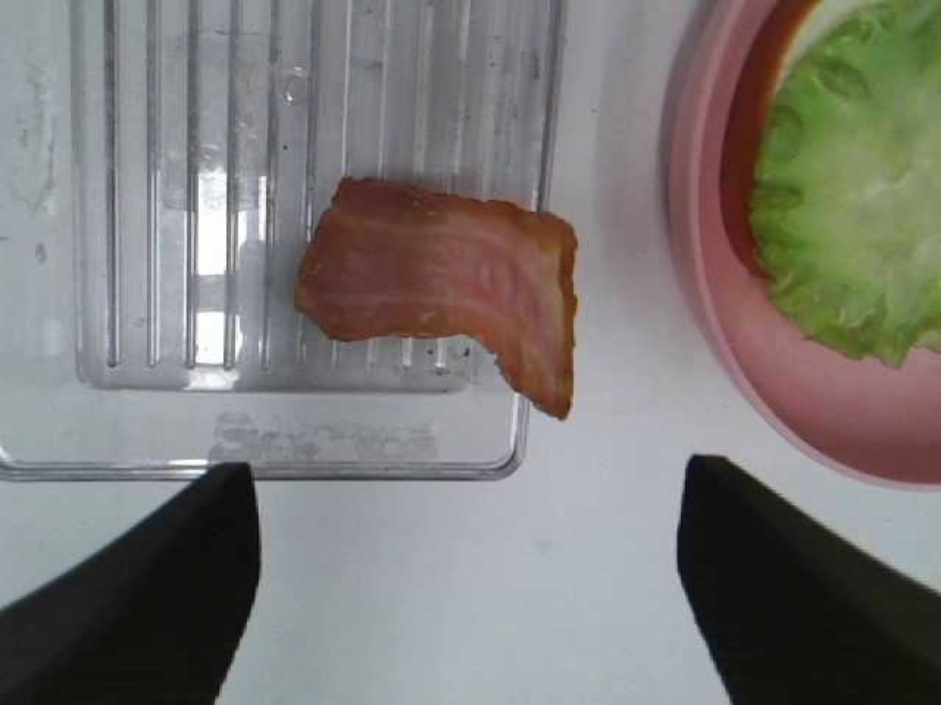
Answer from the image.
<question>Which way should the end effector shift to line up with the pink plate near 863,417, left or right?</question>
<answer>right</answer>
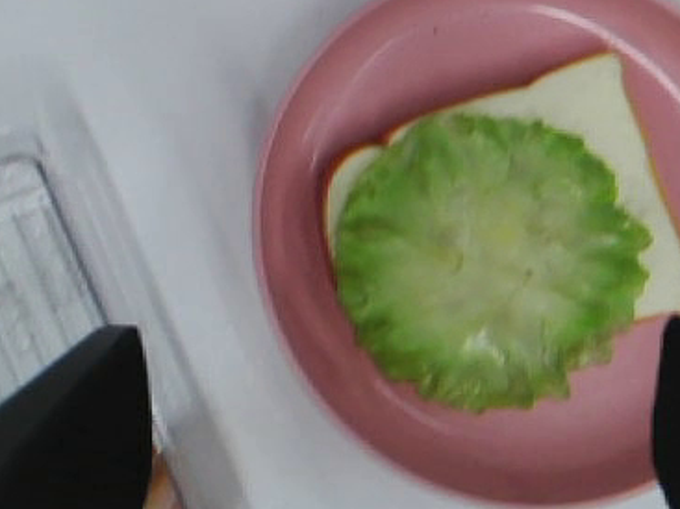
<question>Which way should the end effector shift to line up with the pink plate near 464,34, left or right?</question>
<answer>right</answer>
